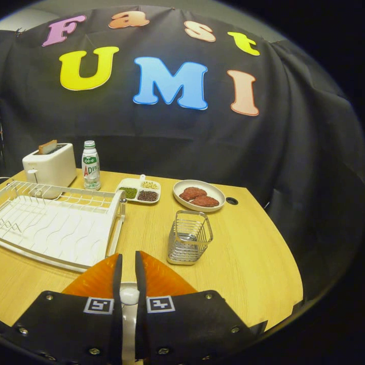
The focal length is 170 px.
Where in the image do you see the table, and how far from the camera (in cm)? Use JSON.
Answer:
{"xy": [258, 264], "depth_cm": 35.6}

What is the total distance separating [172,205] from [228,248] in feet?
0.803

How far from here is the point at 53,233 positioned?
0.282 metres

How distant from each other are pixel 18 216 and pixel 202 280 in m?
0.507

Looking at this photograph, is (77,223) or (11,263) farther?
(77,223)

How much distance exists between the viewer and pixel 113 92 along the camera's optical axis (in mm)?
594

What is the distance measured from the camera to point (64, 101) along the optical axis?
1.793 ft

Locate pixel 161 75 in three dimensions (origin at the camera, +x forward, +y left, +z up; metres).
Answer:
(0.604, 0.046, 0.556)

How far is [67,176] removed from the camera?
18.89 inches

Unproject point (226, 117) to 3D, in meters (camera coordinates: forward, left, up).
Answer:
(0.744, -0.237, 0.360)

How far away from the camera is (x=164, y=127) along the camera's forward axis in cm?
71.6

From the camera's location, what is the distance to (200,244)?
28.5 centimetres

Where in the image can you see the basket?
(190, 237)

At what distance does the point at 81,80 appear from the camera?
523 mm

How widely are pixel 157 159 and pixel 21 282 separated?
2.450 feet

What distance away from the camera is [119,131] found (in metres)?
0.680

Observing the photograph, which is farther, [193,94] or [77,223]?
[193,94]

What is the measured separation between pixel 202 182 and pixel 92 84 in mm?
709

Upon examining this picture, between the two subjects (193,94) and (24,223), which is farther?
(193,94)
